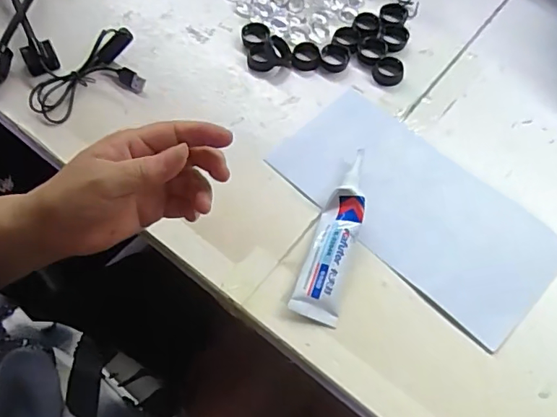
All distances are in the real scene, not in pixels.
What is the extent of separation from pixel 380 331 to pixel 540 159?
0.215 m

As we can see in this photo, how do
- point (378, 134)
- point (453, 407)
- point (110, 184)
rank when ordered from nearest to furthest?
point (110, 184)
point (453, 407)
point (378, 134)

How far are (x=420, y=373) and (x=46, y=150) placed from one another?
0.363 meters

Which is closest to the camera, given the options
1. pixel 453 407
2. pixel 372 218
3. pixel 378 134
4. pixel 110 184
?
pixel 110 184

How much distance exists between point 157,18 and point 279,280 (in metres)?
0.316

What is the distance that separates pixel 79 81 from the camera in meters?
0.480

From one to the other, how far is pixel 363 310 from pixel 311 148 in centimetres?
15.0

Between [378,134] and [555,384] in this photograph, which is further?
[378,134]

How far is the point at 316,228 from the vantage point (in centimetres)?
41.2

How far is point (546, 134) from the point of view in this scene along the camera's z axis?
46.4 centimetres

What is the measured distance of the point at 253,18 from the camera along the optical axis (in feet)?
1.715

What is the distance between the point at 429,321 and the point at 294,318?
4.01 inches

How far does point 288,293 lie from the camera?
0.387m

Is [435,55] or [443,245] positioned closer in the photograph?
[443,245]

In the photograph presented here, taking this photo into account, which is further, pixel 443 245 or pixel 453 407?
pixel 443 245

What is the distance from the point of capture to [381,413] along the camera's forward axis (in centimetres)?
35.2

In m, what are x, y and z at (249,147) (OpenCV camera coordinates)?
(-0.026, -0.055, 0.459)

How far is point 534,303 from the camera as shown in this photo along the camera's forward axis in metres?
0.387

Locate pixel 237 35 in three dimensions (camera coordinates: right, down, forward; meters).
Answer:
(-0.043, -0.179, 0.521)

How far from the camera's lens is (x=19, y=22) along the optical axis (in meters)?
0.498

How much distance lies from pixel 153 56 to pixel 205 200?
241 millimetres

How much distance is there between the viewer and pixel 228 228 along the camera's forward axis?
0.418 metres

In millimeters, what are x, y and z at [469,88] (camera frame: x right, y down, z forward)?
(182, -115, 490)
